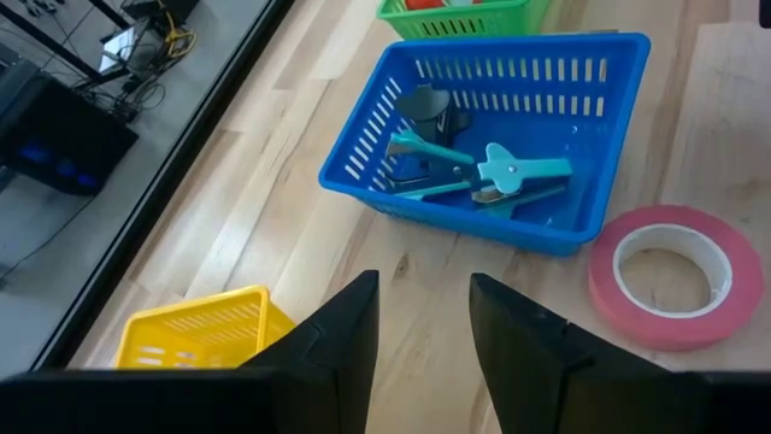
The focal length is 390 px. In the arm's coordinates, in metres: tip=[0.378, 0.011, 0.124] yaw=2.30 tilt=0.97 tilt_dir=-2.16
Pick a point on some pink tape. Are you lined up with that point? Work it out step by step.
Pink tape: at (661, 276)
Where the gripper would land if it went straight down: (490, 375)
Offset right in the image ≈ 0.091 m
Offset up in the image ≈ 0.037 m
Image right, in the arm's axes = (cos(yaw), sin(yaw)) = (cos(2.30), sin(2.30)) = (-0.666, 0.746)
Image up, in the arm's axes = (-sin(yaw), cos(yaw)) = (-0.746, -0.666)
Move = offset right × image right + offset up × image up = 0.091 × (-0.666, 0.746) + 0.037 × (-0.746, -0.666) = (-0.088, 0.043) m
Goal = tip + move = (0.378, 0.011) + (-0.088, 0.043) = (0.290, 0.054) m
Length of the move = √((-0.088)² + 0.043²) = 0.098 m
Lined up (within 0.02 m)? 0.098 ≥ 0.02, so no
